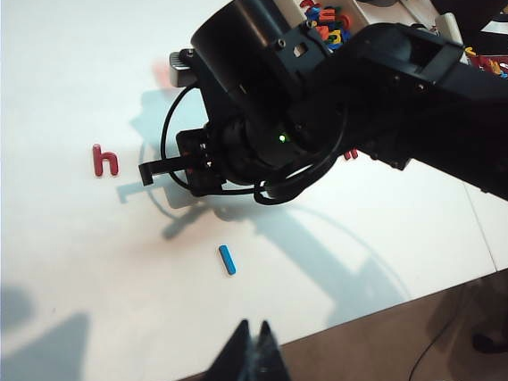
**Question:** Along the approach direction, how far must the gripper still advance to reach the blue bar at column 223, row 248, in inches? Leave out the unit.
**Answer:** 10.4

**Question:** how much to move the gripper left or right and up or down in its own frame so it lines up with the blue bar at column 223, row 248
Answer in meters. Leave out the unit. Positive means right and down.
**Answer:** (-0.066, 0.193)

